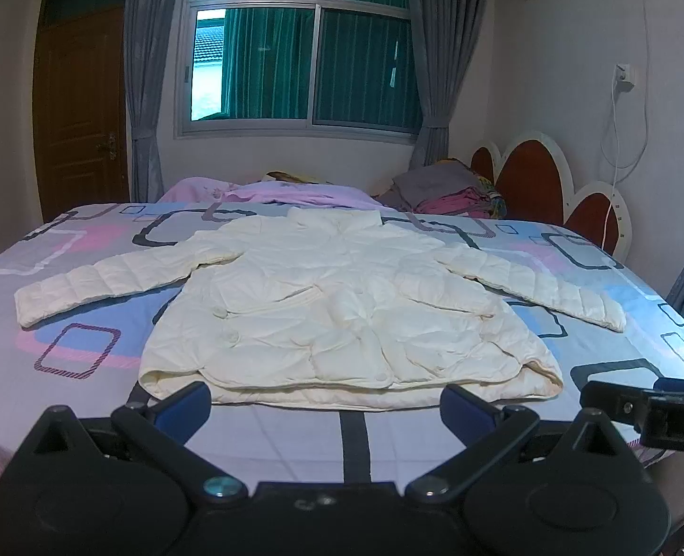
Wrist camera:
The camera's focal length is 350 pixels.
Q: Under 2 feet from the camera, the scalloped headboard? Answer yes or no.
A: no
Q: Give a pixel on the bed, and its distance along the optical axis in feet.
A: (76, 360), 1.1 feet
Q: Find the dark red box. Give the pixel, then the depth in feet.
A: I can't spot any dark red box.
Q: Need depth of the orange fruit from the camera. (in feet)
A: This image doesn't seem to have an orange fruit in it.
Q: Find a cream quilted jacket and give the pixel.
A: (336, 308)
